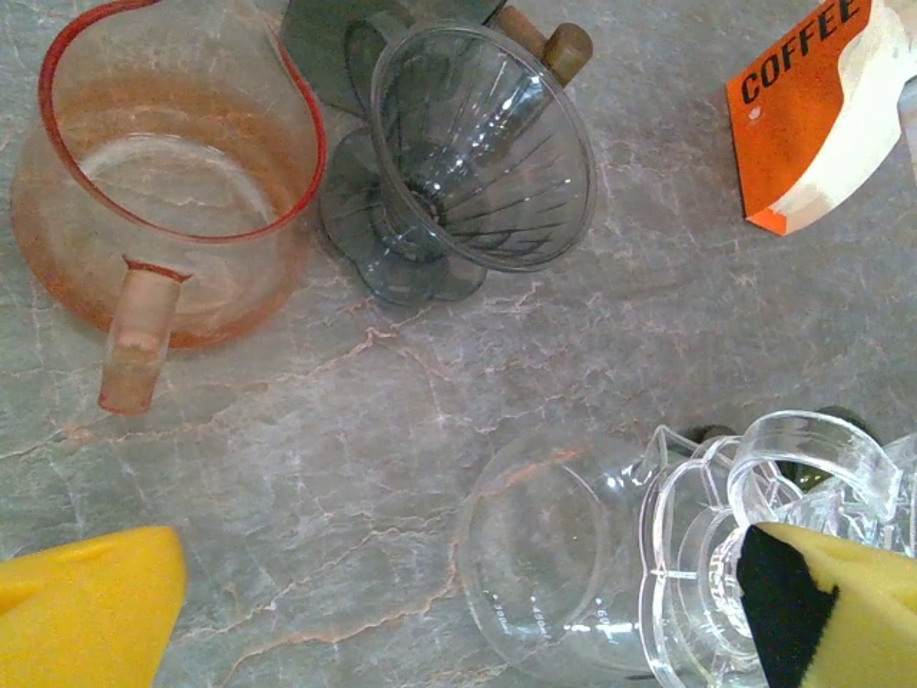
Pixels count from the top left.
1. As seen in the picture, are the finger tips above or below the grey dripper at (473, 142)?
below
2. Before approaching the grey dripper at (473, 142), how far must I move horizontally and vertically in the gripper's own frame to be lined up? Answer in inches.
0.2 inches to the right / 1.7 inches up
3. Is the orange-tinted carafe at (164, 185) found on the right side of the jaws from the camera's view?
no
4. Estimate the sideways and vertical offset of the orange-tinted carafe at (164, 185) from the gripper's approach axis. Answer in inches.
4.9 inches to the left / 1.2 inches up
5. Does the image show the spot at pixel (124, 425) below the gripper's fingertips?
no
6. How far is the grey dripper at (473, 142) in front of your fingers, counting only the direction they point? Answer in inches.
8.2 inches
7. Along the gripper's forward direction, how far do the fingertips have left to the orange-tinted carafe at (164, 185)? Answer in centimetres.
16.9 centimetres
